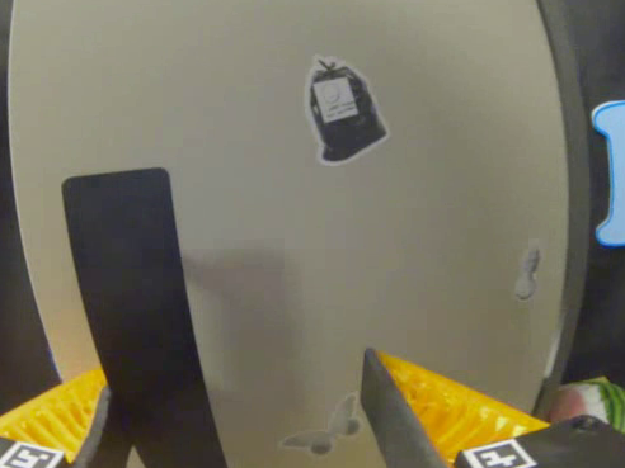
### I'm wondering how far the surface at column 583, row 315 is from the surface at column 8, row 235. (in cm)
Around 116.0 cm

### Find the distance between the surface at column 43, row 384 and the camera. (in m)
Around 0.732 m

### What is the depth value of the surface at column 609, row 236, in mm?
Around 621 mm

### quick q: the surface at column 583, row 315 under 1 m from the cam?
Yes

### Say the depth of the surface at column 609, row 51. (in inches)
Around 20.2 in

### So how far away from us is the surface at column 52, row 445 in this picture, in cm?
Around 7.7 cm

